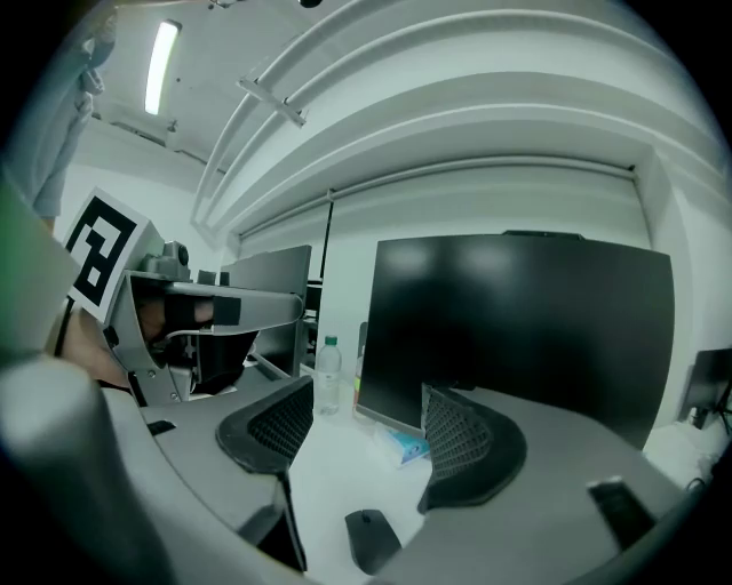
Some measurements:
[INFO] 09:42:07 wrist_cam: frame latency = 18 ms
(1) depth from camera for the small blue-white packet at 404,446
Use centimetres.
Solution: Approximately 23.7 centimeters.
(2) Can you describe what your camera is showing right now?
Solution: I see a fisheye view of a white desk in a white-walled room, with dark monitors standing on it and my gripper's fingers reaching in over it.
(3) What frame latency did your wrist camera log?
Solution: The logged frame latency was 18 ms.
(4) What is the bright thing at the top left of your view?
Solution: A ceiling light.
(5) Compute the depth of the spot at 361,440 in camera coordinates. Use centimetres.
Solution: Approximately 30.6 centimeters.
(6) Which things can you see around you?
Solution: I can see monitors, a clear bottle, a computer mouse, a blue and white packet, a black and white marker, pipes and a ceiling light.
(7) Depth estimate for the spot at 254,314, please. Use centimetres.
Solution: Approximately 10.4 centimeters.
(8) Quick one: depth of the spot at 391,143 (centimetres)?
Solution: Approximately 60.1 centimeters.
